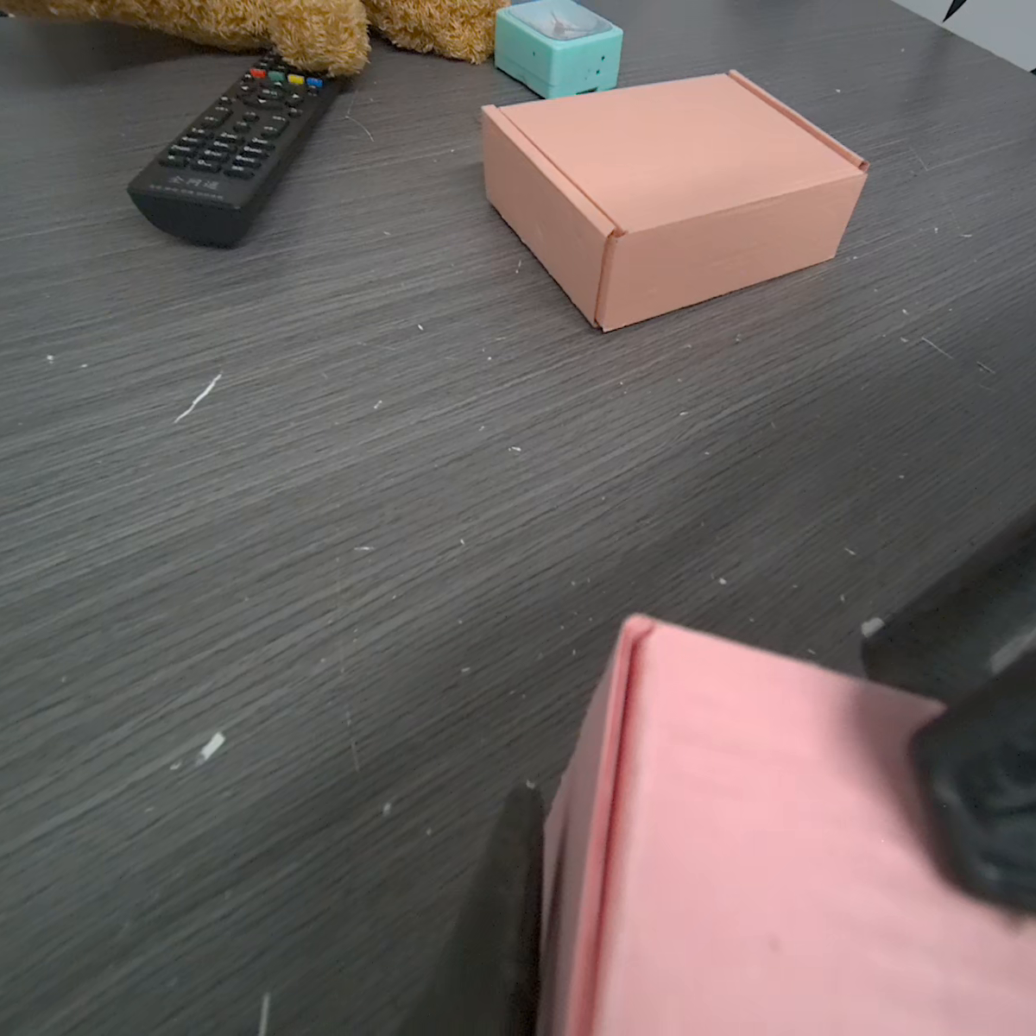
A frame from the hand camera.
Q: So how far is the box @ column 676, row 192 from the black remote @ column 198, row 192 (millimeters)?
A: about 193mm
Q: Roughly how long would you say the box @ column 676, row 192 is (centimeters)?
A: about 16.7cm
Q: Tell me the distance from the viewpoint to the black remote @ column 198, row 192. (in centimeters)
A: about 23.2cm
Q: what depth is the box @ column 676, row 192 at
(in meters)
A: about 0.238m
